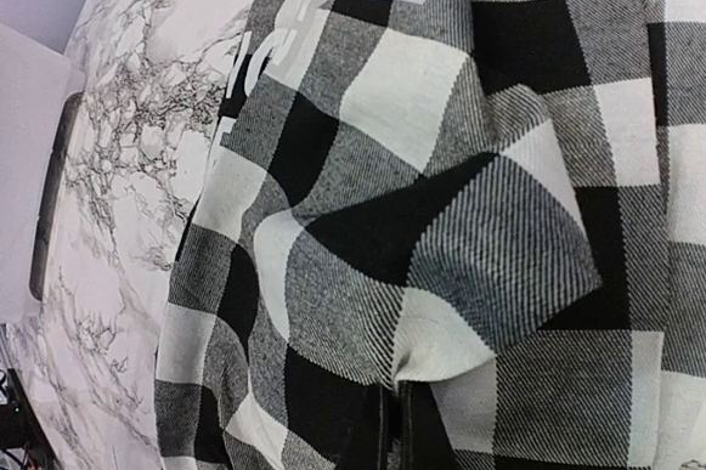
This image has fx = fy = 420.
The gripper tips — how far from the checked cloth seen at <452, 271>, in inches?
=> About 1.5 inches.
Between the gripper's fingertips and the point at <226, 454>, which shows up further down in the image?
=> The point at <226, 454>.
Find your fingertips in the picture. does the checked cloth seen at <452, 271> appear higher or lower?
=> Higher.
